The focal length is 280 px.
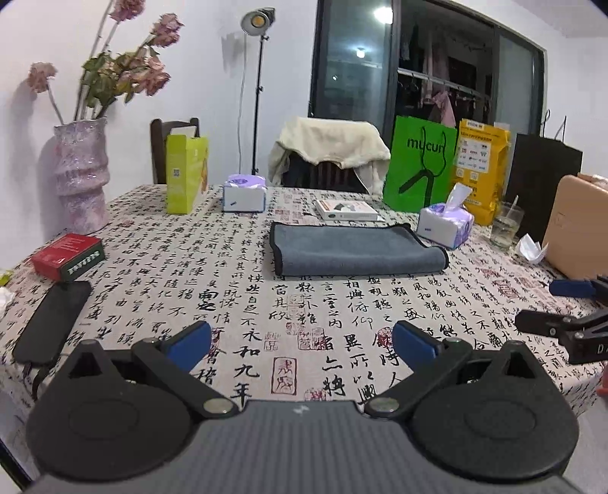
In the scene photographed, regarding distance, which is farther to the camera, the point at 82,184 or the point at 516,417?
the point at 82,184

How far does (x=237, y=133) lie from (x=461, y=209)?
1582mm

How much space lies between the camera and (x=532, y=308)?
13.77 inches

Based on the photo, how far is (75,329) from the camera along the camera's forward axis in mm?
248

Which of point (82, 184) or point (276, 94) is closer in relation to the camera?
point (82, 184)

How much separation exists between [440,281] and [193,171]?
565mm

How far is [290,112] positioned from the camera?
6.135 ft

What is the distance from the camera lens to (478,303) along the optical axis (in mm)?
367

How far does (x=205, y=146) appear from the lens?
2.223 feet

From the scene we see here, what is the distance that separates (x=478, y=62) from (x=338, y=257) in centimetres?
401.4

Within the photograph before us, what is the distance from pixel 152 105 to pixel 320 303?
95.3 centimetres

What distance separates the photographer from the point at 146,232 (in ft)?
1.667

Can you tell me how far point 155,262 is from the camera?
1.333 ft

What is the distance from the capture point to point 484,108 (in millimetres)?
2494

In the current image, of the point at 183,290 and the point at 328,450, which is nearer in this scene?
the point at 328,450

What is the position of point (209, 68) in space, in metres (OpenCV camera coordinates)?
(-0.527, -1.045, 1.301)

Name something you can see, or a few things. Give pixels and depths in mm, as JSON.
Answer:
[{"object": "calligraphy-print tablecloth", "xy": [242, 303], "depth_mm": 338}, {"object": "vase", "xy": [81, 178], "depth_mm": 422}, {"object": "grey towel", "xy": [353, 249], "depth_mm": 452}]

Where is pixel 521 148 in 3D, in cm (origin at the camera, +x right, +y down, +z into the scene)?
(70.8, -33.7, 66.7)
